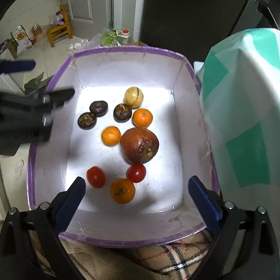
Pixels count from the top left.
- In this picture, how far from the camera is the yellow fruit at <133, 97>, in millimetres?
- approximately 257 mm
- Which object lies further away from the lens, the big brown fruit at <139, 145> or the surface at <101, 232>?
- the big brown fruit at <139, 145>
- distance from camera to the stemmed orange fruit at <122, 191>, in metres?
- approximately 0.211 m
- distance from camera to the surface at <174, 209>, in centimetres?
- approximately 22.7 cm
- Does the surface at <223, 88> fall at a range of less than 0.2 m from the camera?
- yes
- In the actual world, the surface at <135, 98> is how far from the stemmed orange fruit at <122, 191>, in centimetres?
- approximately 17.7 cm
